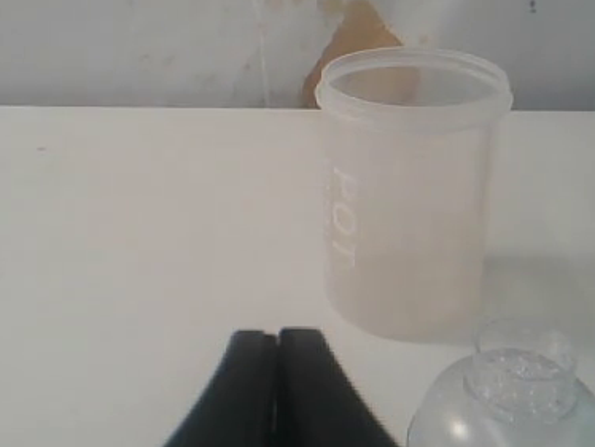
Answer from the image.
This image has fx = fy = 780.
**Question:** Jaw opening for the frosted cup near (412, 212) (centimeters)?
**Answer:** Approximately 8.5 centimeters

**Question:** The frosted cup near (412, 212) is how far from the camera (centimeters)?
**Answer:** Approximately 39.3 centimeters

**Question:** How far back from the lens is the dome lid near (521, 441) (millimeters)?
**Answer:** Approximately 301 millimeters

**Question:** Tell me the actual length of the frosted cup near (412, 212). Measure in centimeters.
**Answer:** Approximately 16.3 centimeters

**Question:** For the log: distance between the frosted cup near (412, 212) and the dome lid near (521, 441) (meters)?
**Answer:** Approximately 0.125 meters

